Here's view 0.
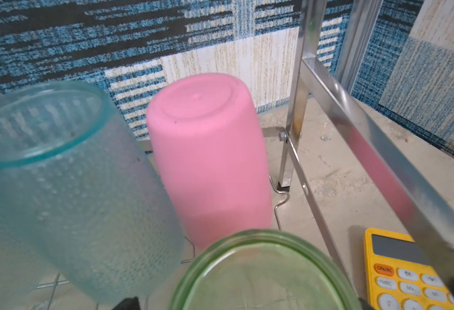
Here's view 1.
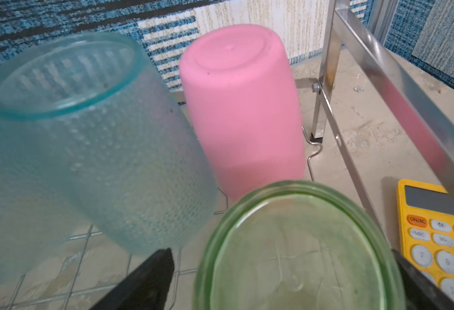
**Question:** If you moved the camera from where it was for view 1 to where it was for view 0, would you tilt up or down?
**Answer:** up

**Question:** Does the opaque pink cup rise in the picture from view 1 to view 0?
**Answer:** no

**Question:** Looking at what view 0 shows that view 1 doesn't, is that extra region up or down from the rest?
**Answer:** up

